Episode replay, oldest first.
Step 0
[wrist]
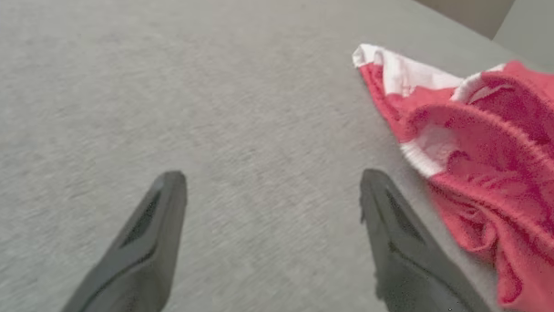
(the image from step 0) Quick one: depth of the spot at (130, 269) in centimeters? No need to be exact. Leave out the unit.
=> 8
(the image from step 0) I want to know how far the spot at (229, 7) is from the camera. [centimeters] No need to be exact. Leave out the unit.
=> 30
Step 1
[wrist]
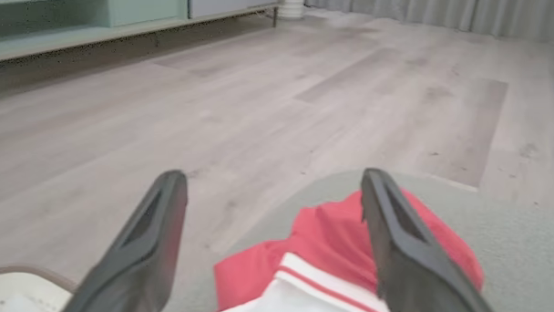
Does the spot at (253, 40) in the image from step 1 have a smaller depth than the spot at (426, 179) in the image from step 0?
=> No.
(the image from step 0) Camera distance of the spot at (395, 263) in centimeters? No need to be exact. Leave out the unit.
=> 8
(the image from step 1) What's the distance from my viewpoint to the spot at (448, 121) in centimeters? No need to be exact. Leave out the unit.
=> 163
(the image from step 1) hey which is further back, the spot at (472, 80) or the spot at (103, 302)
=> spot at (472, 80)
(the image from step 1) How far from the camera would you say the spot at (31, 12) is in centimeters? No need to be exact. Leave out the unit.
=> 175
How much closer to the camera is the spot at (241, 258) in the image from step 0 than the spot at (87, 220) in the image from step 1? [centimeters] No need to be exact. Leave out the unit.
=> 81
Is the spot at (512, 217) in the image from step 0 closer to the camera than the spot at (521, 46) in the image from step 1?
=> Yes.
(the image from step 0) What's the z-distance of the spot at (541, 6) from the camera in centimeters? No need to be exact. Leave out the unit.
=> 88
